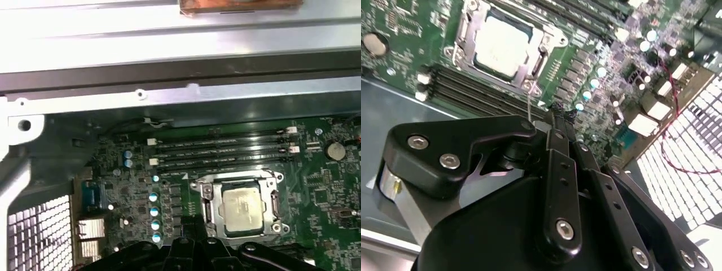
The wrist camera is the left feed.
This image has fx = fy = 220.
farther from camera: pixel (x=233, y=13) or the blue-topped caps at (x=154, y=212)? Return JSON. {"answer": "pixel (x=233, y=13)"}
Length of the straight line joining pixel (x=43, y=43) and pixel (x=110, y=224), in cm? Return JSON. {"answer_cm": 22.6}
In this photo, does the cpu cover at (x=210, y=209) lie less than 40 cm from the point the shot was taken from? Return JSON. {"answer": true}
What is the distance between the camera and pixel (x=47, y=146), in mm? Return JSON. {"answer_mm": 121}
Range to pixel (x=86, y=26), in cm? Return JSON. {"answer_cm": 27.2}
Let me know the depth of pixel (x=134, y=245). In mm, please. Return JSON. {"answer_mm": 109}
